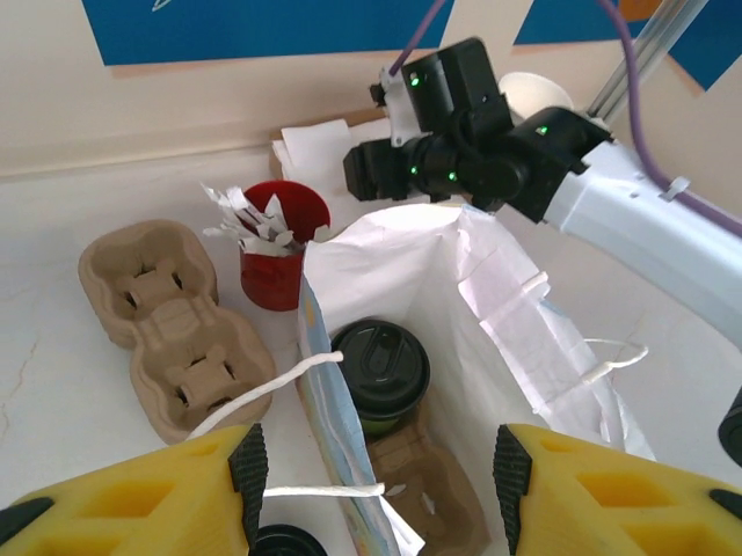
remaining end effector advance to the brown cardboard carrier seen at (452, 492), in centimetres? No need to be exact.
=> 22 centimetres
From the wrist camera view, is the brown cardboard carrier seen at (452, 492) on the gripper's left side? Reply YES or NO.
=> NO
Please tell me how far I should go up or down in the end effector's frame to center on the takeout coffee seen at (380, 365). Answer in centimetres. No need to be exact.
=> down: 16 centimetres
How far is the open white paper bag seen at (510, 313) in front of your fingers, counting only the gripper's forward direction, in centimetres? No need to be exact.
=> 18 centimetres
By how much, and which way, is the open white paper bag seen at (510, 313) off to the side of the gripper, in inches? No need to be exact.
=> right: 3 inches
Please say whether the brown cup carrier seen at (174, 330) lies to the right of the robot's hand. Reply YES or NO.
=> NO
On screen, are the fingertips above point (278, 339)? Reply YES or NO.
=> NO
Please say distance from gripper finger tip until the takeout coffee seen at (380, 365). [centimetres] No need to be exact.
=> 28 centimetres
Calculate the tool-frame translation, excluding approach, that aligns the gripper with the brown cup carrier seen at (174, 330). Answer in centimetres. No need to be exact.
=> left: 17 centimetres / down: 14 centimetres
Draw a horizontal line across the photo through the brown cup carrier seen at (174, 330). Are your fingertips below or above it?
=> below
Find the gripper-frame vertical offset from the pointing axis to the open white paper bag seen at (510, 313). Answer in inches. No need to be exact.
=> down: 3 inches
